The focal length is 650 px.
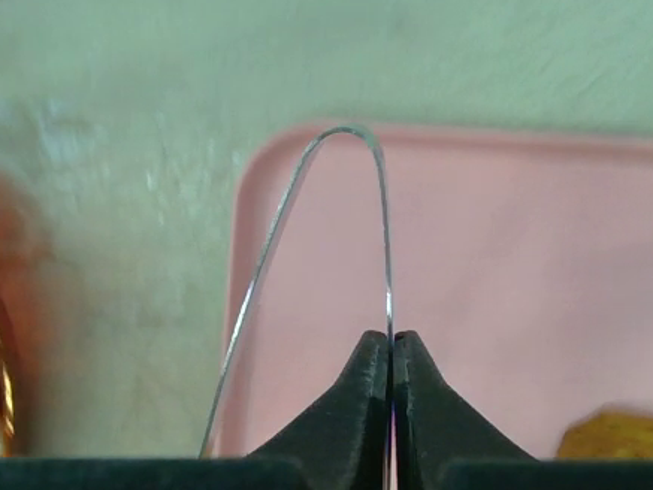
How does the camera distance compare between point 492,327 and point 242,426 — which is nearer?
point 492,327

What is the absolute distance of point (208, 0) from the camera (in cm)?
28.0

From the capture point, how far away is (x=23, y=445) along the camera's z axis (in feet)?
0.995

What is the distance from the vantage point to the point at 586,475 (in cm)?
3.2

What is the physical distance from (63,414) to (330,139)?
0.557 ft

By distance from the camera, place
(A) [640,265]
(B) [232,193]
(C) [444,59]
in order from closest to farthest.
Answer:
1. (A) [640,265]
2. (C) [444,59]
3. (B) [232,193]

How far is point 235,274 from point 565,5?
0.544 ft

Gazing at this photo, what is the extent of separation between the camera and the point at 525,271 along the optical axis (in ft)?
0.782

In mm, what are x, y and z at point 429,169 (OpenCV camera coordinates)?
(40, -29, 250)

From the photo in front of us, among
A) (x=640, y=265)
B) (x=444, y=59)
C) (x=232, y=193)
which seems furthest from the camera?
(x=232, y=193)

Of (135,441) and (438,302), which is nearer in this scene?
(438,302)

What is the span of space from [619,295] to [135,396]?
0.204 m

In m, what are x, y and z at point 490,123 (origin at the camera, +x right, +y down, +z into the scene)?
(0.063, -0.046, 0.244)

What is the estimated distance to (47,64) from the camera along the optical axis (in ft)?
0.988

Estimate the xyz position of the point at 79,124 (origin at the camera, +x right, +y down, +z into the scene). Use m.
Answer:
(-0.106, -0.052, 0.296)

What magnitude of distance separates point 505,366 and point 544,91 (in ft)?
0.344

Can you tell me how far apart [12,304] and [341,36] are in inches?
7.37

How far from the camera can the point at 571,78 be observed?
23.7cm

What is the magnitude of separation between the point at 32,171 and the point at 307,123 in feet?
0.423

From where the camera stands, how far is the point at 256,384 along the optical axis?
10.59 inches

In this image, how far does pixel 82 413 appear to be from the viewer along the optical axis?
11.57 inches

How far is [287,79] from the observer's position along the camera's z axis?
0.269 meters
